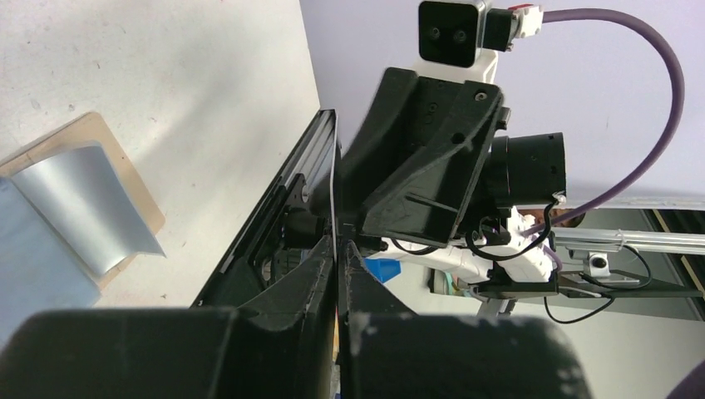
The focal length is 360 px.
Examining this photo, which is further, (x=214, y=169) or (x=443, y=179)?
(x=214, y=169)

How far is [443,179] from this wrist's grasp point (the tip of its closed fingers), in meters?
0.095

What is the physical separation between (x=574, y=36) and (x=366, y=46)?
0.335 meters

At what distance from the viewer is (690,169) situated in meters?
0.687

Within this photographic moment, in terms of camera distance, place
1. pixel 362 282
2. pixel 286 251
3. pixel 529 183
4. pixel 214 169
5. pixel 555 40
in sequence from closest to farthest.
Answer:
pixel 362 282 → pixel 529 183 → pixel 214 169 → pixel 286 251 → pixel 555 40

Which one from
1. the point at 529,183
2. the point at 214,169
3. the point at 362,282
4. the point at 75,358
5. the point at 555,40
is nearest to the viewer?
the point at 75,358

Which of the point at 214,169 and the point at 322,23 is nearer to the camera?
the point at 214,169

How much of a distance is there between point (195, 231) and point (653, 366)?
2745 mm

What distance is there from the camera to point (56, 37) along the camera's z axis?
8.86 inches

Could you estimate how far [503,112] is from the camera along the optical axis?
22.2cm

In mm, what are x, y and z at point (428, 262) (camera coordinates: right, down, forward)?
(113, 84, 521)

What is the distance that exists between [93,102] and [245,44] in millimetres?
226

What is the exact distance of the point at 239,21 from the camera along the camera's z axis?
1.371 feet

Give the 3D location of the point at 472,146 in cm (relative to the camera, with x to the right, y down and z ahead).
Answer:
(7.3, -3.4, 21.4)

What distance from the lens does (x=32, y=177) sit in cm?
21.1

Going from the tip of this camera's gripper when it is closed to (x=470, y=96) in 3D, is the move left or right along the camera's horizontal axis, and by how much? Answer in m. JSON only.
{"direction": "right", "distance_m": 0.075}

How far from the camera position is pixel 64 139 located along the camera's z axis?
230 mm

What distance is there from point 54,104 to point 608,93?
0.753m

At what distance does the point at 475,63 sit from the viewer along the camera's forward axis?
0.237 metres

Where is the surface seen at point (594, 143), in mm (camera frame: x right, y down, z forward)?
(468, -116, 682)

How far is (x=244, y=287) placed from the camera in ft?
1.439

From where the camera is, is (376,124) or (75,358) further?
(376,124)

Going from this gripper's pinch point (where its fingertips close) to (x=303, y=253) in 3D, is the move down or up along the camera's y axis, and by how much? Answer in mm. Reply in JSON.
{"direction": "down", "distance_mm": 57}

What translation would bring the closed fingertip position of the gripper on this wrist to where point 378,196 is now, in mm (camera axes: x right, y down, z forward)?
(19, -21, 27)

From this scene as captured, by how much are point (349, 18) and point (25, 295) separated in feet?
1.910

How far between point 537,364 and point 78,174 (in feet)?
0.897

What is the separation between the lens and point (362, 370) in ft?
0.098
